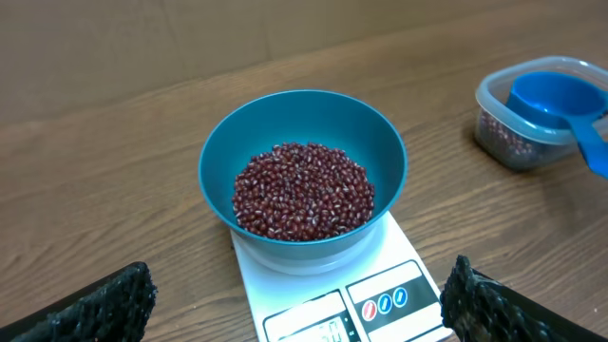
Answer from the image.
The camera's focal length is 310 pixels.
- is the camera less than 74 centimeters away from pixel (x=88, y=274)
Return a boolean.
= true
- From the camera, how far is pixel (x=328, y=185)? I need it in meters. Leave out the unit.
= 0.294
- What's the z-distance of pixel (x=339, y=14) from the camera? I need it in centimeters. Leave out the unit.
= 54.6
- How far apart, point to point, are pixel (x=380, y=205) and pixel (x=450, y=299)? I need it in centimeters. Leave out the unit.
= 16.5
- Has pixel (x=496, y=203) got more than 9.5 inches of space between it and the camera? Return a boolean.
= true
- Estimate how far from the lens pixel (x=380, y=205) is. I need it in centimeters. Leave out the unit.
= 26.2
